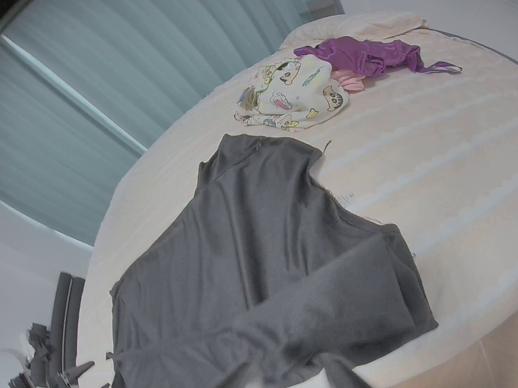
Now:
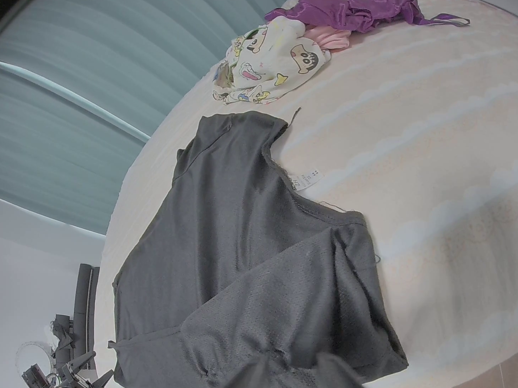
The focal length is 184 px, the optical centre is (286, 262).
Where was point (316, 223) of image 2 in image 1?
[361, 232]
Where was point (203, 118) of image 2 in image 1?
[226, 136]
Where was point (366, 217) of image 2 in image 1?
[397, 229]
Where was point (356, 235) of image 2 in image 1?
[396, 240]
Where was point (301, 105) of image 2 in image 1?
[331, 138]
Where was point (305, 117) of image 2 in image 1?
[336, 149]
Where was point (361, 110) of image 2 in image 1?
[383, 149]
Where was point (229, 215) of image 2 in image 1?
[274, 224]
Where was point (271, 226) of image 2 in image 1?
[322, 234]
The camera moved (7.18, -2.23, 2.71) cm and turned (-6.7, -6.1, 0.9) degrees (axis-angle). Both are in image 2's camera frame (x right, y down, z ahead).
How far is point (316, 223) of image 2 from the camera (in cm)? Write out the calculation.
Match in image 1: (361, 232)
Lens distortion: small
With the camera's turn undone = (361, 232) rotated by (6.7, 6.1, -0.9) degrees = (387, 206)
Disparity in x = 387 - 316 = 71 px
Pixels from centre = 387 - 286 = 101 px
Depth = (focal length × move right - pixels from centre × move ahead) / disparity = (184 × 7.18 - 101 × 2.71) / 71 = (1321.12 - 273.71) / 71 = 1047.41 / 71 = 14.8 cm
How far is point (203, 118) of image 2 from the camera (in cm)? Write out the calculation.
Match in image 1: (226, 136)
Lens distortion: too large to triangulate
Depth by eye ≈ 30.5 cm
